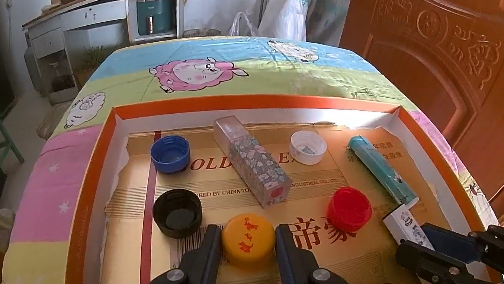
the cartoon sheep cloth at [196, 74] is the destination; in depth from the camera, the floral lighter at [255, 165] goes farther
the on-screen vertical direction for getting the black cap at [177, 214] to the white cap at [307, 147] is up
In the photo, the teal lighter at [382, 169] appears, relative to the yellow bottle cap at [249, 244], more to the right.
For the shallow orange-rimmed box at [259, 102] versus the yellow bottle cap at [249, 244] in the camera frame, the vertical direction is up.
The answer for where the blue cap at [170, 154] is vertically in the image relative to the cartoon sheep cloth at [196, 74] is down.
